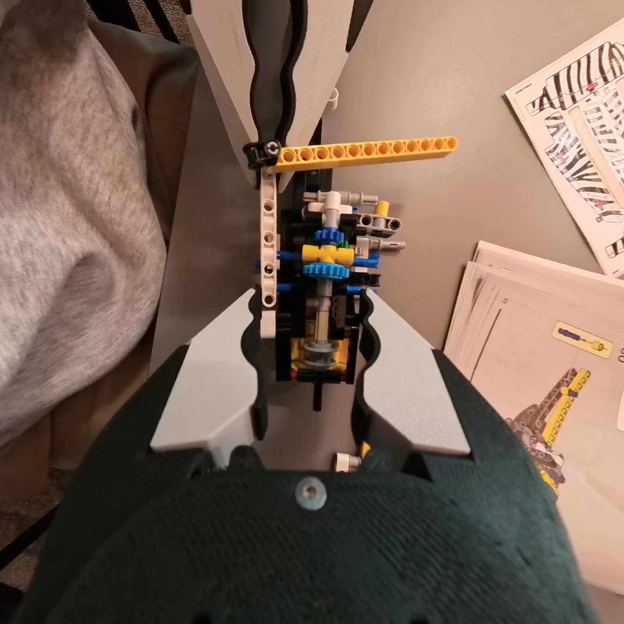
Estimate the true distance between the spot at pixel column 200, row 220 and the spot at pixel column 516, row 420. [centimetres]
Roughly 24.7cm.
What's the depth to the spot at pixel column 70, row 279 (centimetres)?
Roughly 14.7cm.
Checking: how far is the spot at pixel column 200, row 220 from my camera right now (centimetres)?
Roughly 17.5cm.
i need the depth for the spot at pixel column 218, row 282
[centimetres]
Roughly 17.7cm.
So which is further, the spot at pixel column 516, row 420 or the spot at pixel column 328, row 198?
The spot at pixel column 516, row 420.
